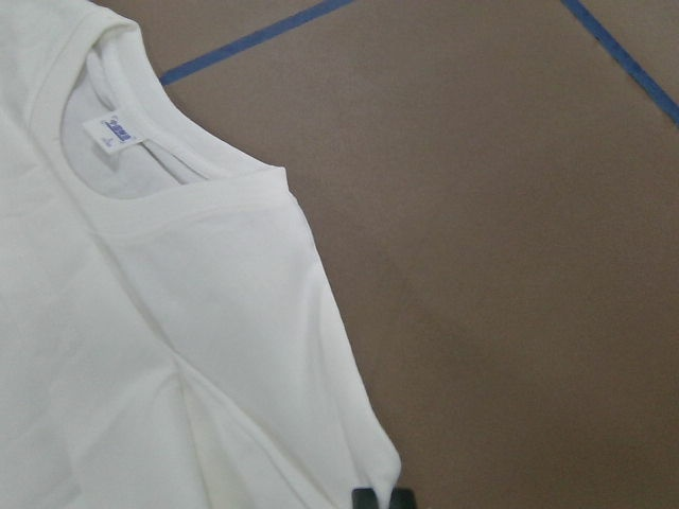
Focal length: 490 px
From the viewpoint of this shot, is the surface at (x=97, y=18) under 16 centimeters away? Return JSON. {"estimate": false}
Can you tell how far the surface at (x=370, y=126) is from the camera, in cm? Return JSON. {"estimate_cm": 29.2}
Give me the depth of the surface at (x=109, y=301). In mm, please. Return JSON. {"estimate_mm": 253}
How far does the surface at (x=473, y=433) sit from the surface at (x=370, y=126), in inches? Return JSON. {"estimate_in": 7.0}
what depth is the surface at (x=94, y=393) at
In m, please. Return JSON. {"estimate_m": 0.239}
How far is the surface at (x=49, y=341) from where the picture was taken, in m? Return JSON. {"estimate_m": 0.251}
